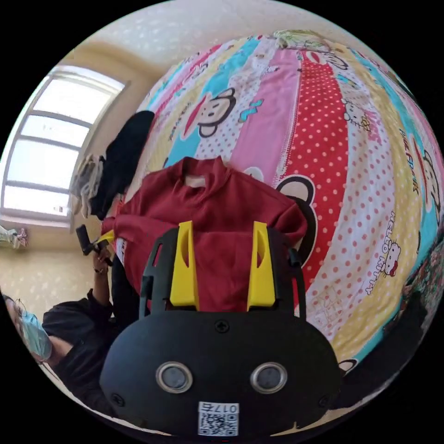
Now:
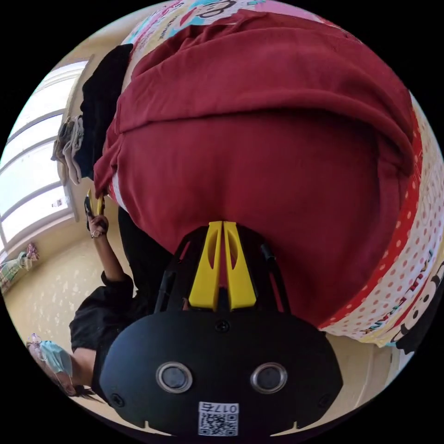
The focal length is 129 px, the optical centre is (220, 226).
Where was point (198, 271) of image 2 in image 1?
moved
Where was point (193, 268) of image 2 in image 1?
moved
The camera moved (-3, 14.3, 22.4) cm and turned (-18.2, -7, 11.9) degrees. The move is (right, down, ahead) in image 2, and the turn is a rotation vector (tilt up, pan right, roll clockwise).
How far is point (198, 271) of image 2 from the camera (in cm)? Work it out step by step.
Same point in image 1: it moved, so can't triangulate
Depth ≈ 7.4 cm
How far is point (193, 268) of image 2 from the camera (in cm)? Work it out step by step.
Same point in image 1: it moved, so can't triangulate
Depth ≈ 7.6 cm
